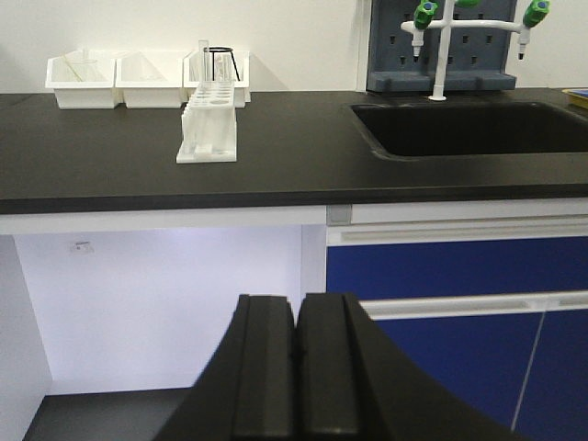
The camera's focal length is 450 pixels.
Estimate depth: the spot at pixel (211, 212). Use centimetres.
66cm.

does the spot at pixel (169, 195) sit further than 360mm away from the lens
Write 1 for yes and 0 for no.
1

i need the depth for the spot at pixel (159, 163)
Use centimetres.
76cm.

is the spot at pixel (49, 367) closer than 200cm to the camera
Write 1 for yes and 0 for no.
1

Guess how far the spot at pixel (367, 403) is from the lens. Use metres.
0.08m.

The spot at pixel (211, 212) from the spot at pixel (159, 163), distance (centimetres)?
16cm.

